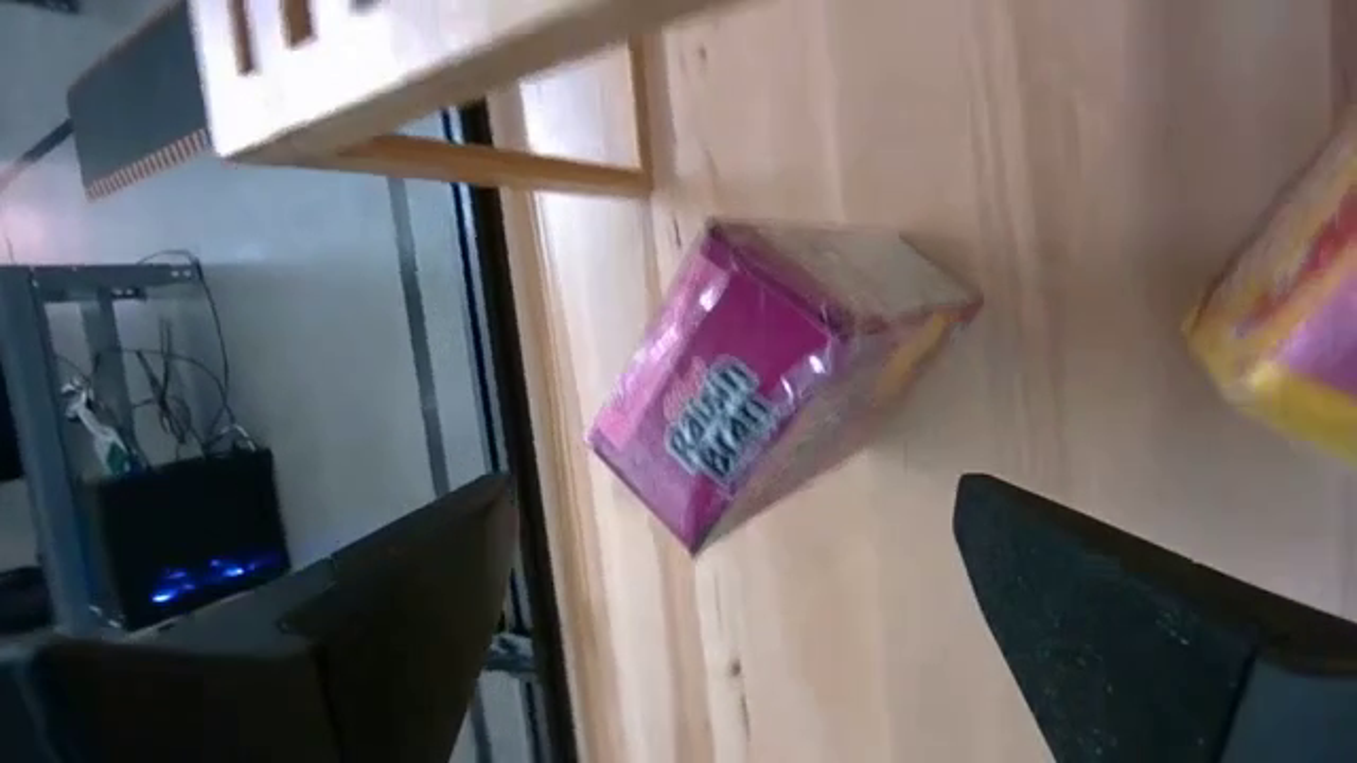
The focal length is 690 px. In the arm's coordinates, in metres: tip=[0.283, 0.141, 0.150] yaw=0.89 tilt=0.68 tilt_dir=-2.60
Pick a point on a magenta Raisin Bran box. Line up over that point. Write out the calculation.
Magenta Raisin Bran box: at (808, 314)
Where the gripper would land: (998, 388)
Offset right in the picture: about -0.011 m
Offset up in the picture: about 0.028 m
Picture right, in the arm's axes = (cos(yaw), sin(yaw)) = (cos(0.89), sin(0.89)) = (0.629, 0.777)
Picture up, in the arm's axes = (-sin(yaw), cos(yaw)) = (-0.777, 0.629)
Move = offset right * picture right + offset up * picture up = -0.011 * (0.629, 0.777) + 0.028 * (-0.777, 0.629) = (-0.029, 0.009) m
Target = tip + move = (0.283, 0.141) + (-0.029, 0.009) = (0.254, 0.150) m
Length of the move = sqrt((-0.029)^2 + 0.009^2) = 0.030 m
Already lined up (within 0.02 m)? 0.030 >= 0.02, so no
